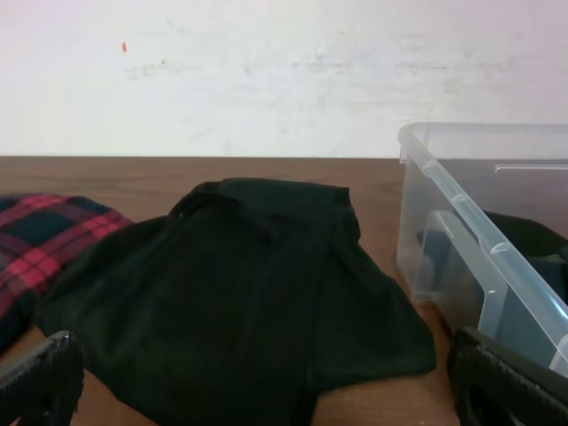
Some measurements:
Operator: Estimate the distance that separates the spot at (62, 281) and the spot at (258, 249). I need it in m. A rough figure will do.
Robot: ~0.16 m.
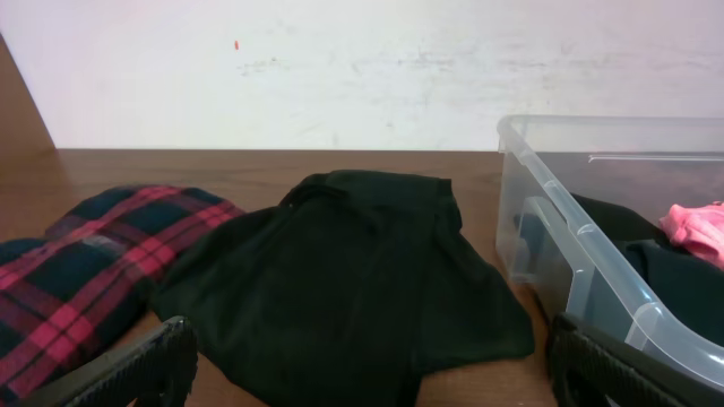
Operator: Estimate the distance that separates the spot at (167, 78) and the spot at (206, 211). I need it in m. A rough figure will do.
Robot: ~0.34 m.
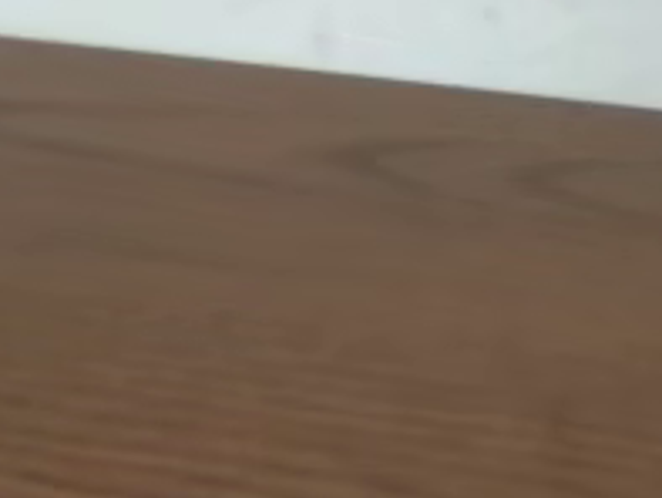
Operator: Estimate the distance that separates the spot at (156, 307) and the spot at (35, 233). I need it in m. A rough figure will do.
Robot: ~0.07 m.
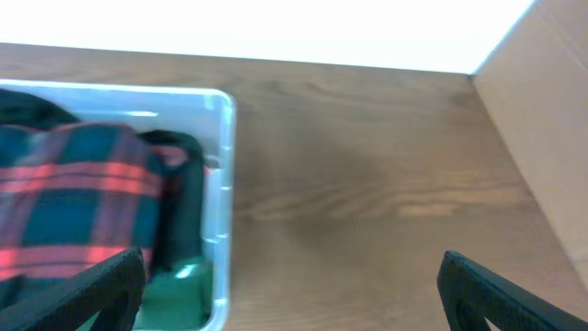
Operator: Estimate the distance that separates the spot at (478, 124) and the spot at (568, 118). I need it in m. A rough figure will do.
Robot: ~0.14 m.
